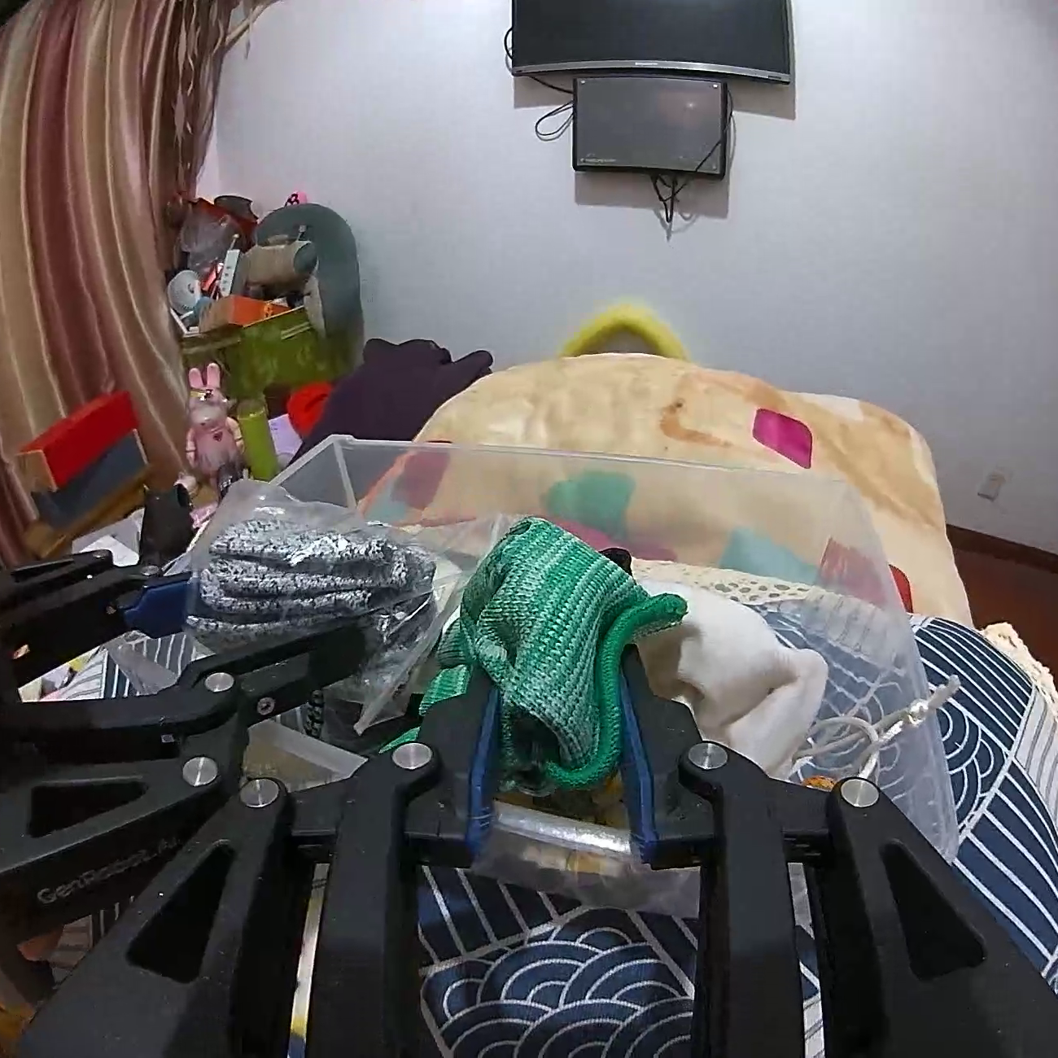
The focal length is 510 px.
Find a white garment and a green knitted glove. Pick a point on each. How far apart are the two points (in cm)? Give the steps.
White garment: at (750, 692), depth: about 11.9 cm
Green knitted glove: at (551, 615), depth: about 10.0 cm
Gap across the image: about 5.7 cm
Depth gap = 11.9 - 10.0 = 1.9 cm
Straight-line distance = sqrt(gap across the image^2 + depth gap^2) = sqrt(5.7^2 + 1.9^2) = 6.0 cm
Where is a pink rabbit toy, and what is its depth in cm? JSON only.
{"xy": [212, 435], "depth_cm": 84.3}
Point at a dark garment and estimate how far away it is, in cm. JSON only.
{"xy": [402, 383], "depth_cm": 72.6}
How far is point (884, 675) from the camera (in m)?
0.12
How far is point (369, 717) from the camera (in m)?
0.13
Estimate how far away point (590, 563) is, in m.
0.11
